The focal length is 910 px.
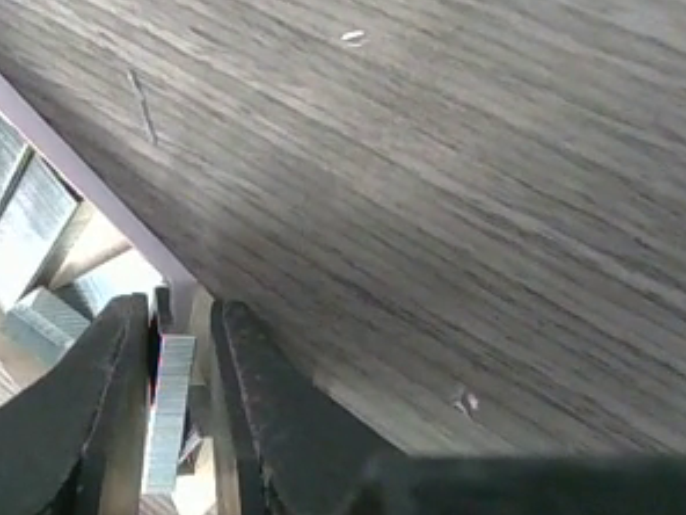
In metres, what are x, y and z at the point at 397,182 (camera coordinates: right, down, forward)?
(0.007, -0.011, 0.130)

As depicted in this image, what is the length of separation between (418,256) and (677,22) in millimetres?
45

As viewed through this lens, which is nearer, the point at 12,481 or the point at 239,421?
the point at 12,481

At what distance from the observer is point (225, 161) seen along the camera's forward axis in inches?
5.60

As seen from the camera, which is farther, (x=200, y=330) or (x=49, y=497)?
(x=200, y=330)

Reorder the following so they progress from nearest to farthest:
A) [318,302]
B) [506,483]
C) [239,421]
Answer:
[506,483] → [239,421] → [318,302]

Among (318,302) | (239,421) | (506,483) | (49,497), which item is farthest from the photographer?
(318,302)

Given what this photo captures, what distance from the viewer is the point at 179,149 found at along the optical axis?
0.15 m

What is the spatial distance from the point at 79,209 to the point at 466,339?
0.07 metres

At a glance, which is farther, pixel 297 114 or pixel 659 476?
pixel 297 114

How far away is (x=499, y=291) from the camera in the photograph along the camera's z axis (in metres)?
0.13

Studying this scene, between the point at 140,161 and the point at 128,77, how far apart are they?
0.01 meters

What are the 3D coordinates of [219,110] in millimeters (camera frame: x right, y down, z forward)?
(-19, -23, 140)

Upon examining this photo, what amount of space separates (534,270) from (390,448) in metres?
0.04

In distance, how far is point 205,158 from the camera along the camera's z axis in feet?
0.47

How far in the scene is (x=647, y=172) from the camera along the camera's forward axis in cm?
11.4

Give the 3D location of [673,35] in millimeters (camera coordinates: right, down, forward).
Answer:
(37, -25, 108)

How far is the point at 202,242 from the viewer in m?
0.15

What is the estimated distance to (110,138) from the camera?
0.499ft

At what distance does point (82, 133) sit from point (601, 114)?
0.284ft

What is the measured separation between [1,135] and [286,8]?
0.06 meters

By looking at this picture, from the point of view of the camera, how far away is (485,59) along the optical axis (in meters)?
0.12

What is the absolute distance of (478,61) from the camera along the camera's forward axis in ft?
0.39
